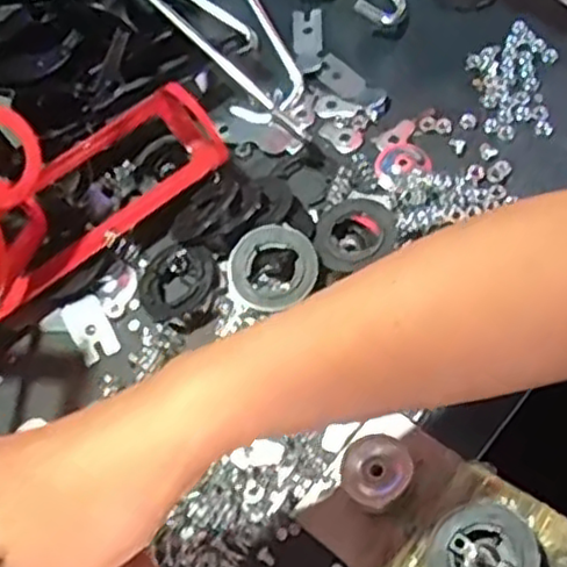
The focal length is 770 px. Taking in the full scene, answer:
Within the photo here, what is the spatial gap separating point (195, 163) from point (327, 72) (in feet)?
0.358

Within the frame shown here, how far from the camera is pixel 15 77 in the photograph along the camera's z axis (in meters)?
0.527

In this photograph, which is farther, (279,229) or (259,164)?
(259,164)

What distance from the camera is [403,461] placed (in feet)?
1.200

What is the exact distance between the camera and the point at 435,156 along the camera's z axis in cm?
47.2

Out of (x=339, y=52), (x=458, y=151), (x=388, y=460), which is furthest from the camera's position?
(x=339, y=52)

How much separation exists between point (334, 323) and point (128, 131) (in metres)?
0.269

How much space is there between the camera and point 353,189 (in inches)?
18.54

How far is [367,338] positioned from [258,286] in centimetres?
16.1

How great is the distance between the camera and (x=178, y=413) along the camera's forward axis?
275 mm

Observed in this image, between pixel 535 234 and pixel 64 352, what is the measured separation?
28.5 centimetres

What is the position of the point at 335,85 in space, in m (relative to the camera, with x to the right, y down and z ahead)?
(0.036, -0.132, 0.517)

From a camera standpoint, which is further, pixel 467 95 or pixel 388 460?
pixel 467 95

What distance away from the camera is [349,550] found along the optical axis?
36.9 cm

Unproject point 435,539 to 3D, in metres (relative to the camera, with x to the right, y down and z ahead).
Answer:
(0.067, 0.113, 0.331)

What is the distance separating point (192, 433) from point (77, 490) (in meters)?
0.041

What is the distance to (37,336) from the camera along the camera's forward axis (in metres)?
0.475

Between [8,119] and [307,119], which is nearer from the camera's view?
[8,119]

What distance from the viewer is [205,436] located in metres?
0.277

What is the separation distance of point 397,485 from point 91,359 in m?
0.195

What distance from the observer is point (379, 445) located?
1.213ft

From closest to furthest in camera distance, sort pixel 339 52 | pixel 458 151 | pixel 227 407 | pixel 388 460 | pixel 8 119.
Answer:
1. pixel 227 407
2. pixel 388 460
3. pixel 8 119
4. pixel 458 151
5. pixel 339 52

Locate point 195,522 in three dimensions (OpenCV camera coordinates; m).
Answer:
(-0.042, 0.119, 0.390)
